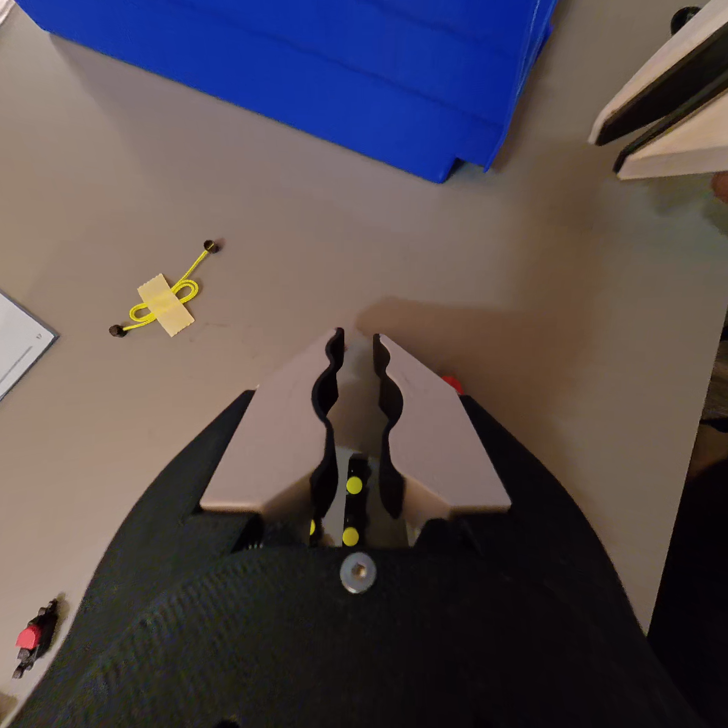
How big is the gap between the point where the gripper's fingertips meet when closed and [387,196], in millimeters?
91

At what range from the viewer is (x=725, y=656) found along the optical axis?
0.147 meters

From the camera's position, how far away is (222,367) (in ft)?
0.545

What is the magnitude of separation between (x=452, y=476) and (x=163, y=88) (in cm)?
26.7

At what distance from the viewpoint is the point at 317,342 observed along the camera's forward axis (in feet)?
0.397

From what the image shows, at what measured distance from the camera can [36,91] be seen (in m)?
0.184

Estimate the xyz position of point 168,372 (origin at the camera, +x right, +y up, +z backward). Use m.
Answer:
(-0.105, -0.005, -0.165)

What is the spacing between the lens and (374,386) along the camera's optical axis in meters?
0.167

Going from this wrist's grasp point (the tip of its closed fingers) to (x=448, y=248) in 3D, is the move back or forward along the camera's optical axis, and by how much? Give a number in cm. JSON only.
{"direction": "forward", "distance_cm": 2.6}

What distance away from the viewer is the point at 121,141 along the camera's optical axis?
0.594ft

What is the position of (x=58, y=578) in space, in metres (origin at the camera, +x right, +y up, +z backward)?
(-0.150, -0.106, -0.150)

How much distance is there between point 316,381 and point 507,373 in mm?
118

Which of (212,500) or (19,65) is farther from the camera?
(19,65)

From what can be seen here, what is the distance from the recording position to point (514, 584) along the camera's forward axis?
4.9 centimetres

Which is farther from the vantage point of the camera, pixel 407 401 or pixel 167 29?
pixel 167 29

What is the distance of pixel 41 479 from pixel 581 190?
0.340 meters

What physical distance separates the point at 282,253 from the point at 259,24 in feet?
0.303

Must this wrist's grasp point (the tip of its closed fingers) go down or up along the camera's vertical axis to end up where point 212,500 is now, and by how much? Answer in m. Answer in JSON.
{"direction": "down", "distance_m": 0.043}

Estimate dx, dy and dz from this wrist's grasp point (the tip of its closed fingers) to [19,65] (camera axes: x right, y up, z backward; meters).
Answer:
(-0.210, 0.167, -0.033)

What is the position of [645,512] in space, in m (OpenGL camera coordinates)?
(0.149, -0.078, -0.161)

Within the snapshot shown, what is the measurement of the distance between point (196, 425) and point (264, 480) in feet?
0.375

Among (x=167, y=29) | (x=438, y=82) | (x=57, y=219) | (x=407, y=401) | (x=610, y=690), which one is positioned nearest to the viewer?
(x=610, y=690)

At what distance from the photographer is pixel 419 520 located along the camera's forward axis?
2.83 inches

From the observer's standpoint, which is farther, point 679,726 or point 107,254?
point 107,254

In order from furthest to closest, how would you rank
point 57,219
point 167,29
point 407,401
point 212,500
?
1. point 57,219
2. point 167,29
3. point 407,401
4. point 212,500

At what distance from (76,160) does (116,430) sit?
0.525 feet

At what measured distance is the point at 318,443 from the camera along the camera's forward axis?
0.256 ft
